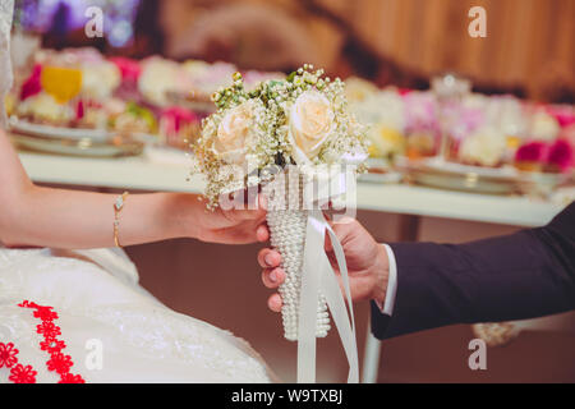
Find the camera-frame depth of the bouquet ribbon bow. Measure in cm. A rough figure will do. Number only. 109
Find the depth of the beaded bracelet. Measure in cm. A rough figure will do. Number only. 121
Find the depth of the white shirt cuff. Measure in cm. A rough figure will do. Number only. 127
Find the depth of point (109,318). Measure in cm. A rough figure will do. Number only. 110
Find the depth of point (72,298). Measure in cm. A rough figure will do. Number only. 116
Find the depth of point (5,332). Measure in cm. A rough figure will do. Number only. 104
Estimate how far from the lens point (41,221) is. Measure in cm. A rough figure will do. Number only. 120
